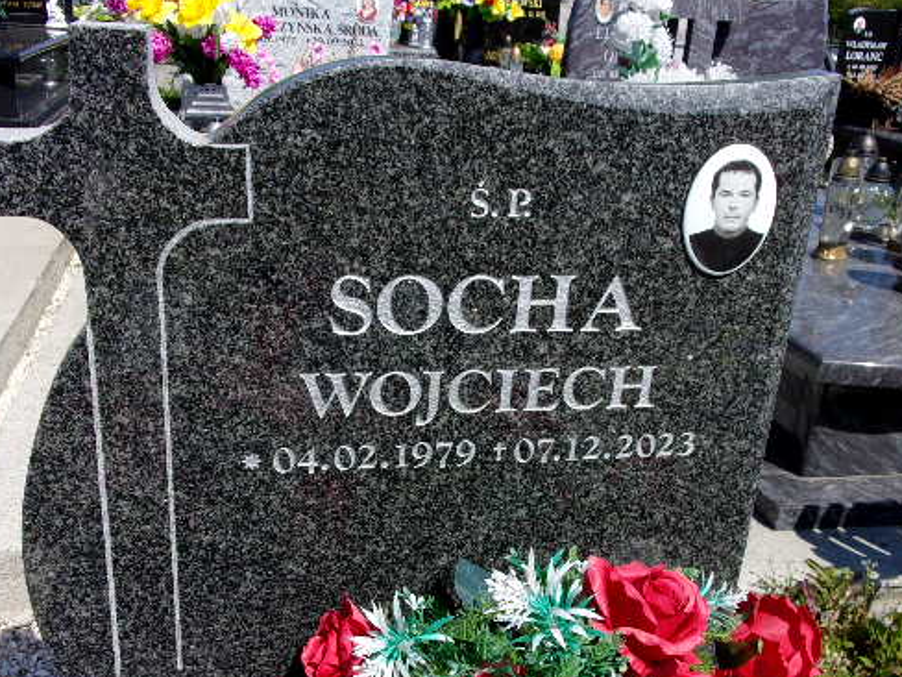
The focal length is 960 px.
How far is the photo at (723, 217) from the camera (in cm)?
94.6
